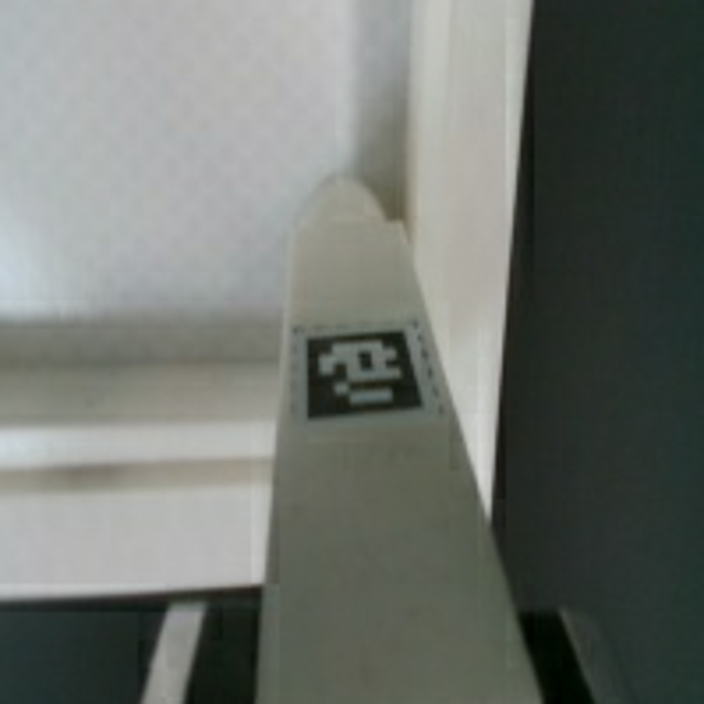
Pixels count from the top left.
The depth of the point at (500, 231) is 15.8 centimetres.
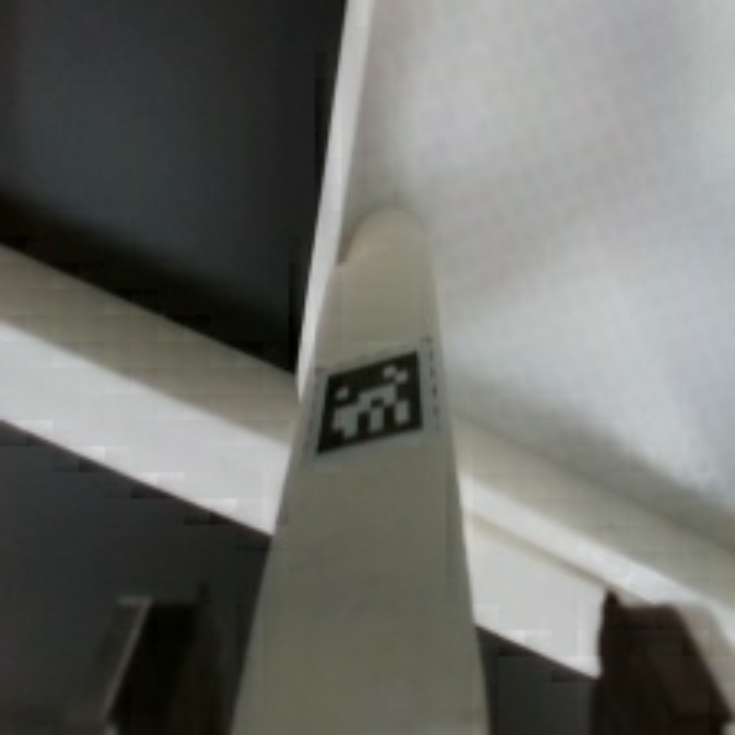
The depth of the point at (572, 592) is 17.5 centimetres.
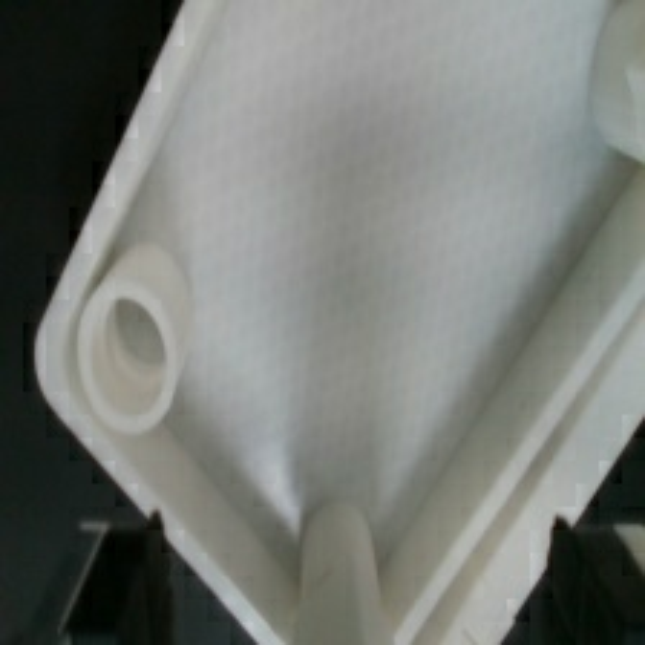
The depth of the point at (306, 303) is 18.3 centimetres.
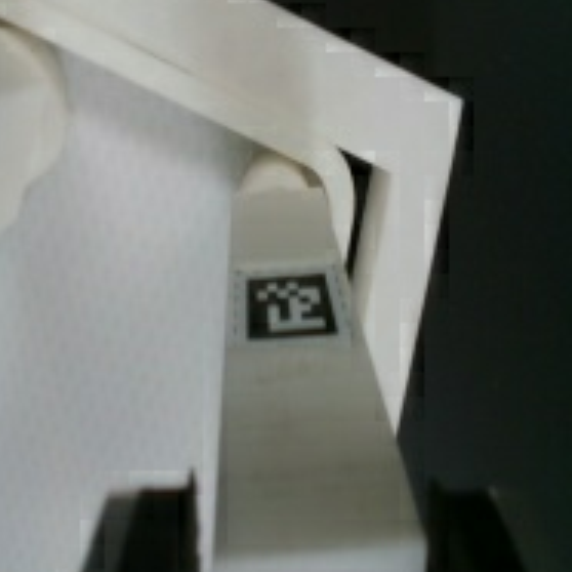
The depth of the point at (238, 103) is 16.8 centimetres.
